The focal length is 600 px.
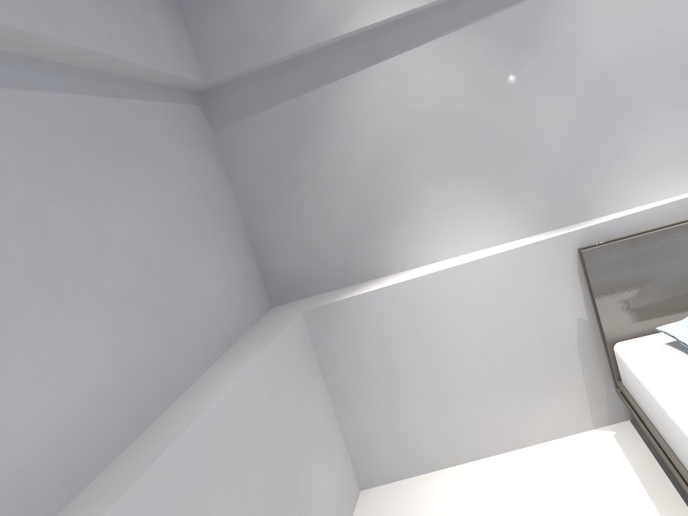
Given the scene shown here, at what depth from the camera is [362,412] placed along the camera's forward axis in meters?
2.72

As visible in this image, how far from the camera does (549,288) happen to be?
2595mm

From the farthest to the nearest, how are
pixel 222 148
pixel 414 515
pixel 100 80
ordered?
1. pixel 222 148
2. pixel 414 515
3. pixel 100 80

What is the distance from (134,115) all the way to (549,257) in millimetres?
1778

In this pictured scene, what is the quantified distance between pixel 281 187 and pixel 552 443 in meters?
1.71

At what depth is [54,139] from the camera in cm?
168

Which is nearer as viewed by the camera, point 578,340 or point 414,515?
point 414,515

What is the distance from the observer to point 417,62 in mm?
2655

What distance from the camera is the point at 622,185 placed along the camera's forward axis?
8.57 ft

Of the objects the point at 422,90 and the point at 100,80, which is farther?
the point at 422,90

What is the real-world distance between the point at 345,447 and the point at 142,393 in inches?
49.7

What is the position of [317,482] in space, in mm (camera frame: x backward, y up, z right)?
(-2339, -882, -104)

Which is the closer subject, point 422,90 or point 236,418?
point 236,418

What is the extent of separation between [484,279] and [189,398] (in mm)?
1361

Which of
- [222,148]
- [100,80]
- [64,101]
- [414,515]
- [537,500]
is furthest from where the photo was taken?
[222,148]

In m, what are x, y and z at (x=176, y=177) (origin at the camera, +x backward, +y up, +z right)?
(-2.35, 0.32, -0.66)

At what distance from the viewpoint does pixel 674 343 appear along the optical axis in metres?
2.30

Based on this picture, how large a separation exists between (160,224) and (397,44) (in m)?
1.33

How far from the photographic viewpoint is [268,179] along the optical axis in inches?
113

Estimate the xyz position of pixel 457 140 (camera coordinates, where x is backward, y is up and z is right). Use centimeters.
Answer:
(-269, 53, 51)

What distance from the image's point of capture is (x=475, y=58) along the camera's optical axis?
8.57 feet

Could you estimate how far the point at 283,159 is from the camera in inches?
112

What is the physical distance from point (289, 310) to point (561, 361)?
124cm
